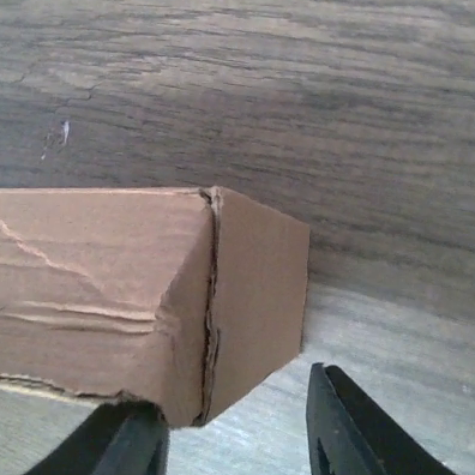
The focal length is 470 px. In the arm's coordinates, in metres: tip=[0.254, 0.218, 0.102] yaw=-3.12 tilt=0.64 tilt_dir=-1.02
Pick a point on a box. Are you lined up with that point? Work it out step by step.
Box: at (156, 295)
Going straight down, the gripper lands at: (320, 337)
Error right in the picture ≈ -0.009 m
Error up in the picture ≈ 0.020 m
Picture right, in the arm's axes = (cos(yaw), sin(yaw)) = (cos(-3.12), sin(-3.12)) = (-1.000, -0.022)
Picture up, in the arm's axes = (-sin(yaw), cos(yaw)) = (0.022, -1.000)
Move = error right × picture right + error up × picture up = -0.009 × (-1.000, -0.022) + 0.020 × (0.022, -1.000) = (0.009, -0.020) m
Target = tip + move = (0.254, 0.218) + (0.009, -0.020) = (0.263, 0.198) m
Length of the move = √(0.009² + (-0.020)²) = 0.022 m
Lined up (within 0.02 m)? 0.022 ≥ 0.02, so no
